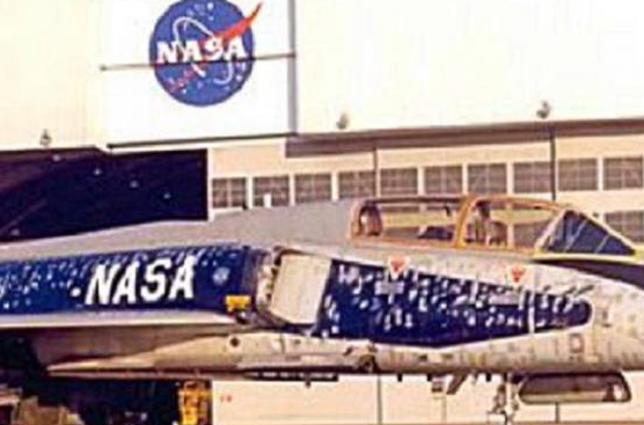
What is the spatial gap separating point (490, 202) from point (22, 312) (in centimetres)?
502

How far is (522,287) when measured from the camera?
1737 centimetres

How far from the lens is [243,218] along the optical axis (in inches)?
774

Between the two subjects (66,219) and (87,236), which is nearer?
(87,236)

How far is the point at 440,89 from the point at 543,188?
2928mm

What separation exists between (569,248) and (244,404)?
68.2ft

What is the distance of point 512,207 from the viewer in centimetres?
1801

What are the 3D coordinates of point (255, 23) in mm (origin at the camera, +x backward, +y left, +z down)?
(-35995, 1197, -3388)

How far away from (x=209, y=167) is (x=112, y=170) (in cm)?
383

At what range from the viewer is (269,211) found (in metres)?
19.5

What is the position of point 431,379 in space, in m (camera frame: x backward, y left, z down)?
(-19.00, -1.04, 1.59)

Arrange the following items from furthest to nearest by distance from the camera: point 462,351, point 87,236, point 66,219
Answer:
point 66,219 > point 87,236 > point 462,351

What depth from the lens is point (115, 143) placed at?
36644 millimetres

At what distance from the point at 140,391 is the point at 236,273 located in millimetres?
3225

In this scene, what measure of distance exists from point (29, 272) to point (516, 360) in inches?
221

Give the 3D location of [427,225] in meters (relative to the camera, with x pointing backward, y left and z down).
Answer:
(-18.21, -0.96, 0.12)

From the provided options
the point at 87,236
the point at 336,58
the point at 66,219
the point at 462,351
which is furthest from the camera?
the point at 66,219

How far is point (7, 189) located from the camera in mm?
42544

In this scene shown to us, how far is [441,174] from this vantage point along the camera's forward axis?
120 feet

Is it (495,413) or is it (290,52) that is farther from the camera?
(290,52)

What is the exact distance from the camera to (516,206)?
1799 cm

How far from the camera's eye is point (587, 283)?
17.1m

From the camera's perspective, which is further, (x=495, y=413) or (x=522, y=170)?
(x=522, y=170)
